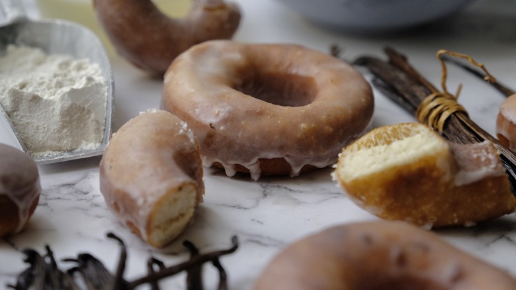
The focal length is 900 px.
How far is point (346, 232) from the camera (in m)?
0.313
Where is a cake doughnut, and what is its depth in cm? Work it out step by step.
Location: (268, 106)
Endpoints: (165, 92), (369, 118)
Size in the image = sqrt((369 - 165)**2 + (118 - 92)**2) = 206 px
Physical size ~ 9.1 cm
Depth = focal length * physical size / size in the image = 900 * 9.1 / 206 = 39.8 cm
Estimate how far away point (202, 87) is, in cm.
40.0
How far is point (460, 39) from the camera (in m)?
0.546
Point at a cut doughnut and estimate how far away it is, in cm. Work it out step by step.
Location: (153, 177)
Endpoints: (150, 112), (158, 247)
Size in the image = sqrt((158 - 150)**2 + (247 - 112)**2) = 135 px
Physical size ~ 5.2 cm
Depth = focal length * physical size / size in the image = 900 * 5.2 / 135 = 34.7 cm
